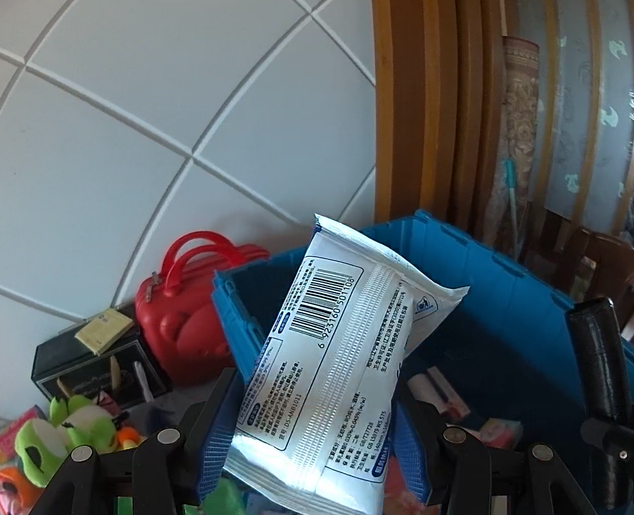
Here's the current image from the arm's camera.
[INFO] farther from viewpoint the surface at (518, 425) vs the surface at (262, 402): surface at (518, 425)
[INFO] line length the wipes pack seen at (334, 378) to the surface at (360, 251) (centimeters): 5
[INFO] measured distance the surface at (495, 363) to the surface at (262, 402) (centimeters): 52
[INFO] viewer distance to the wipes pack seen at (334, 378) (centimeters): 10
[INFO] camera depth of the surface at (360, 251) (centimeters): 12
